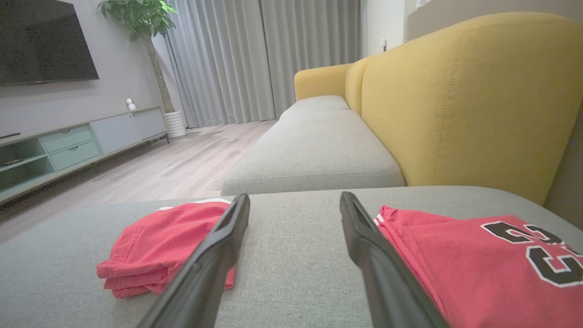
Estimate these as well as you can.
Question: whats closer to the camera the spot at pixel 364,106 or the yellow backrest at 455,91
Answer: The yellow backrest at 455,91 is nearer the lens.

Question: whats closer to the camera the spot at pixel 524,307 or the spot at pixel 238,42
Answer: The spot at pixel 524,307 is nearer the lens.

Question: whats closer to the camera the spot at pixel 76,47 or the spot at pixel 248,94
Answer: The spot at pixel 76,47 is nearer the lens.

Question: Is the spot at pixel 319,87 out past 1.1 meters from the camera?
Answer: Yep.

